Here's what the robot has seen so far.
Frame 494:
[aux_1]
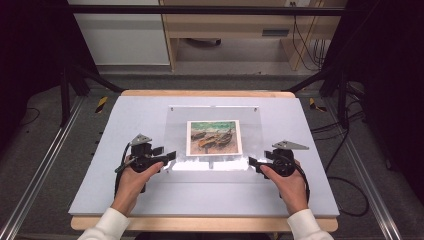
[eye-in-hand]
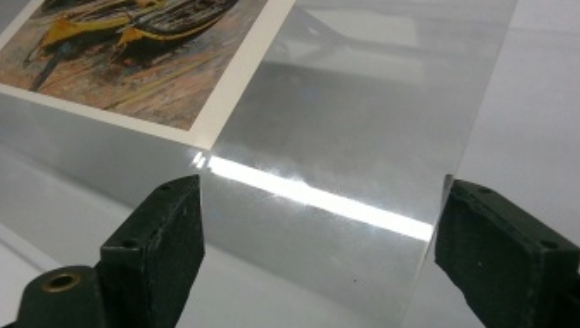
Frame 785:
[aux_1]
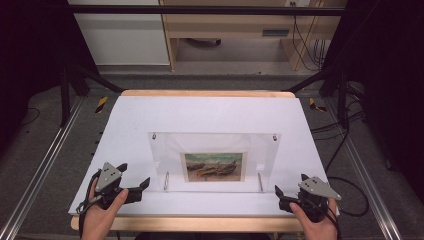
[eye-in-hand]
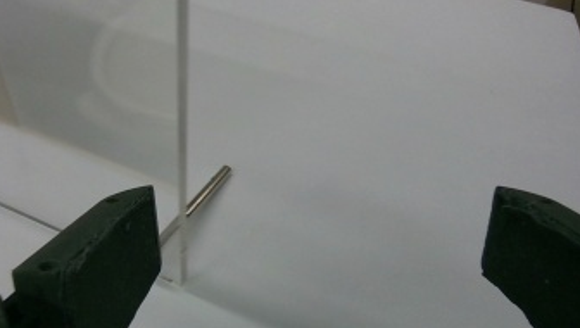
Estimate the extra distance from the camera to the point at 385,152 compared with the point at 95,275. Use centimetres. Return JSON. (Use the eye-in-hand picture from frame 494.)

{"value_cm": 13.0}

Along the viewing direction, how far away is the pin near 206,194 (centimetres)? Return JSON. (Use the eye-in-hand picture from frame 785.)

{"value_cm": 19.6}

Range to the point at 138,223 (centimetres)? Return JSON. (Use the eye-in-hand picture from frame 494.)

{"value_cm": 7.2}

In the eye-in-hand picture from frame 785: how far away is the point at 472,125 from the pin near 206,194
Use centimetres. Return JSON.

{"value_cm": 18.3}

